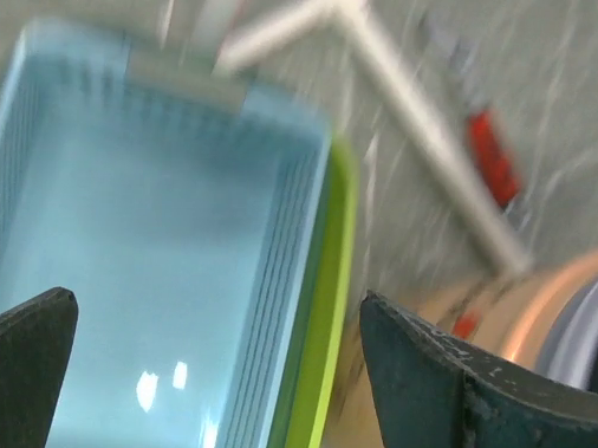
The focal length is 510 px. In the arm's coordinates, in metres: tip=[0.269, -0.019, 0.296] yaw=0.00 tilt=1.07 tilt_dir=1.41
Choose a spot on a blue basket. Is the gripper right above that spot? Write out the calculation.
Blue basket: pixel (144, 201)
Going straight down, the gripper lands at: (133, 313)
Error right in the image: about 0.004 m
Error up in the image: about 0.087 m
Image right, in the arm's axes = (cos(yaw), sin(yaw)) = (cos(0.00), sin(0.00)) = (1.000, 0.000)
Image up, in the arm's axes = (-sin(yaw), cos(yaw)) = (0.000, 1.000)
Move = error right * image right + error up * image up = 0.004 * (1.000, 0.000) + 0.087 * (0.000, 1.000) = (0.004, 0.087) m
New position = tip + move = (0.269, -0.019) + (0.004, 0.087) = (0.273, 0.068) m
Length of the move = sqrt(0.004^2 + 0.087^2) = 0.087 m
Lined up (within 0.02 m)? 0.087 >= 0.02, so no
